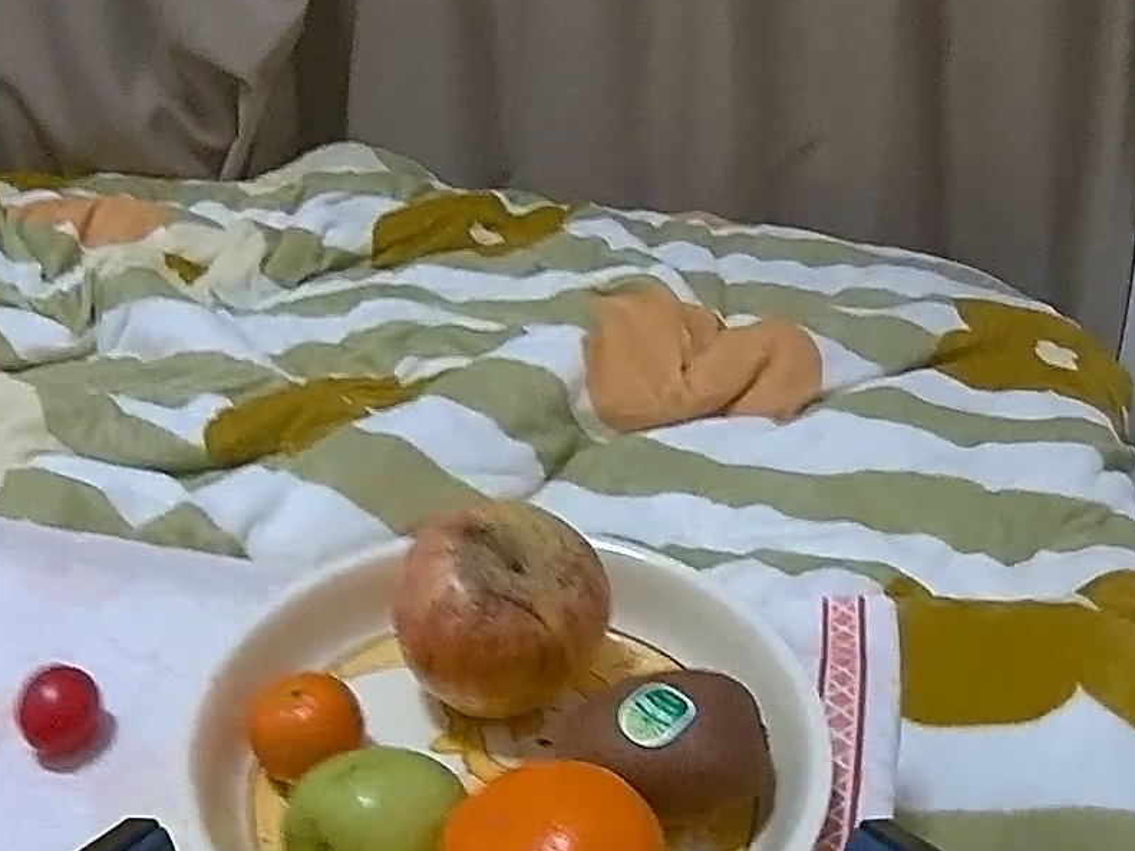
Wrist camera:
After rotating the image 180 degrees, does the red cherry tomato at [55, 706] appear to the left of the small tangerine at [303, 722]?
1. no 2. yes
1. no
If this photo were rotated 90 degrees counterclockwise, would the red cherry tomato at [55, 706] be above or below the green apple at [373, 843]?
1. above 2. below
2. below
